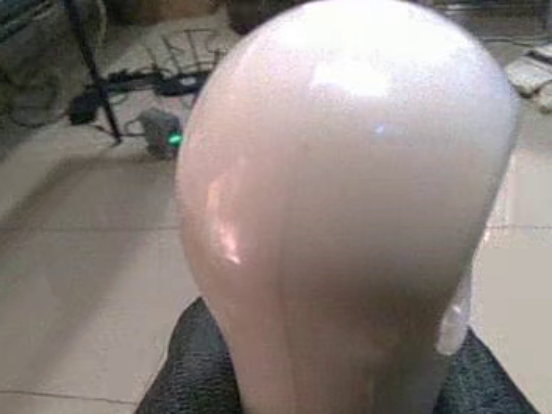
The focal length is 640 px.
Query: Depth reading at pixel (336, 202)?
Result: ~2.5 in
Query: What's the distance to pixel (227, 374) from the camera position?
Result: ~2.6 in
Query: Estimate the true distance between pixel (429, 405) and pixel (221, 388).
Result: ~0.8 in
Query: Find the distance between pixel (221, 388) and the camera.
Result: ~2.6 in
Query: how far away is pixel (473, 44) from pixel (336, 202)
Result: ~1.0 in
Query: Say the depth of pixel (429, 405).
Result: ~2.5 in
